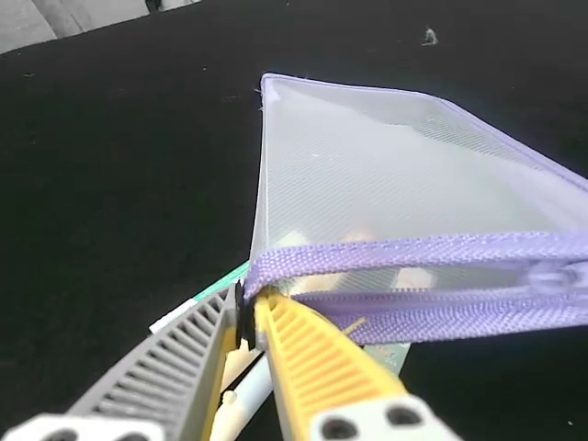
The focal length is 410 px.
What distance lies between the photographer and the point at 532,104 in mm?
308

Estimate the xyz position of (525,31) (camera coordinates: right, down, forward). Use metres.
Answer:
(0.209, -0.170, 0.374)

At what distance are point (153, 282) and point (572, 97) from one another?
0.32 metres

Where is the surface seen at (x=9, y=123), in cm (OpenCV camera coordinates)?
(-21.9, -7.5, 32.0)

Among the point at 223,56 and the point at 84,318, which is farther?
the point at 223,56

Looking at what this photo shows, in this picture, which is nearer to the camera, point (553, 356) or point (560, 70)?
point (553, 356)

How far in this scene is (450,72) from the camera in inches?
13.34

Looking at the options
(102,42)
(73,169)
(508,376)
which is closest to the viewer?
(508,376)

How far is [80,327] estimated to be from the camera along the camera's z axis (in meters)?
0.21

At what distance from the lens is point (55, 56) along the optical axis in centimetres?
37.6

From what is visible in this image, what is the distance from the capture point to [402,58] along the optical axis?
35.5 cm

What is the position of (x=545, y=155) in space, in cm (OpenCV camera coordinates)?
(16.5, -4.3, 27.3)

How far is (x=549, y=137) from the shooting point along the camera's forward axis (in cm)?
28.4

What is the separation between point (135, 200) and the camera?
263 mm

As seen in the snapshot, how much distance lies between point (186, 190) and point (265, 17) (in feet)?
0.76

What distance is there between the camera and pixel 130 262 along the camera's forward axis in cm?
23.4

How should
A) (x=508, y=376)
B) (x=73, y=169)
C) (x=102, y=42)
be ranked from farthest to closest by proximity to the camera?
(x=102, y=42) → (x=73, y=169) → (x=508, y=376)

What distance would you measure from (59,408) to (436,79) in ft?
1.08

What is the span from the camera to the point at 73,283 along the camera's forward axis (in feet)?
0.74

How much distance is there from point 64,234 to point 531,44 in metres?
0.39

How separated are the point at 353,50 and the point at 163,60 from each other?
0.17 metres

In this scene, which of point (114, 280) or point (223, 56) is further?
point (223, 56)

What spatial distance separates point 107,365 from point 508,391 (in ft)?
0.60
